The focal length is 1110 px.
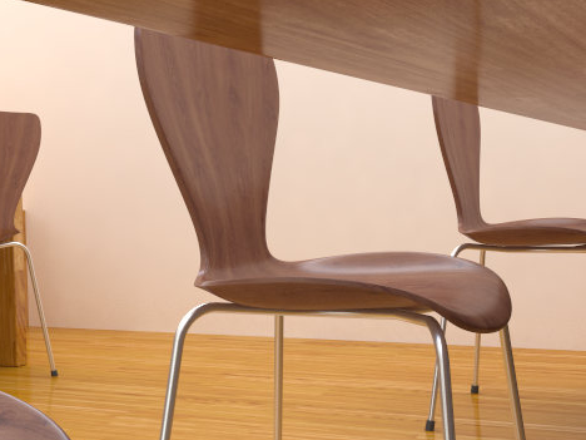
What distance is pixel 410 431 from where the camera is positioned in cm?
221

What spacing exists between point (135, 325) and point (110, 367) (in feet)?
2.46

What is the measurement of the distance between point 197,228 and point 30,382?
1.65 metres

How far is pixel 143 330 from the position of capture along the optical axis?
12.2 feet

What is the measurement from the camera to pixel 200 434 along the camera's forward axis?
219 centimetres

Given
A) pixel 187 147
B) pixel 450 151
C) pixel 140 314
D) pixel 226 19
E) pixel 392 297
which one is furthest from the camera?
pixel 140 314

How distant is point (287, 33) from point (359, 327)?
3.03 metres

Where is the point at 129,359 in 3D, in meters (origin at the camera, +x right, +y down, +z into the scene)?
(-0.47, 0.40, 3.13)

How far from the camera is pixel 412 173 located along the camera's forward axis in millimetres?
3374

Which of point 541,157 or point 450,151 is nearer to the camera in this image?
point 450,151

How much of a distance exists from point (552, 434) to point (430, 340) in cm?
119

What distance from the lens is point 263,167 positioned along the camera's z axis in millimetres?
1463

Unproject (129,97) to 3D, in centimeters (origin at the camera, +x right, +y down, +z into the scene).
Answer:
(-55, -41, 371)

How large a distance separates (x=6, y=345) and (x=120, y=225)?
0.82 meters

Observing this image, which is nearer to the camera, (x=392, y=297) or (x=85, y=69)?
(x=392, y=297)

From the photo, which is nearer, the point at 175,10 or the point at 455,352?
the point at 175,10

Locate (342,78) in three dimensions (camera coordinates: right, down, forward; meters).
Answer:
(0.15, -0.43, 3.44)

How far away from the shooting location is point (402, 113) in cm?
338

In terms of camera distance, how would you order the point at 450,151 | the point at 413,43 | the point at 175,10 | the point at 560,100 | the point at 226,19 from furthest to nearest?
the point at 450,151 > the point at 560,100 > the point at 413,43 > the point at 226,19 > the point at 175,10

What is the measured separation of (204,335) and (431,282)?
7.54ft

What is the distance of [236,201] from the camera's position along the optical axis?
4.51ft

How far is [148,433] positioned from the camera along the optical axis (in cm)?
220

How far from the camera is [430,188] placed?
3358mm
